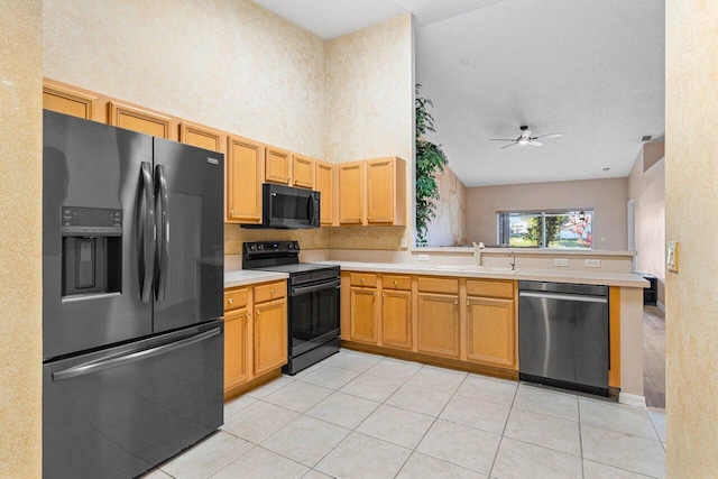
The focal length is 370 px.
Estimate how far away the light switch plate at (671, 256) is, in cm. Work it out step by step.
Opposite edges: (672, 241), (672, 272)
True size ≈ 11.2 cm
Apparent size = 272 − 241 = 31 px
Distance from the camera = focal length × true size ÷ apparent size = 370 × 11.2 ÷ 31 = 133.7 cm
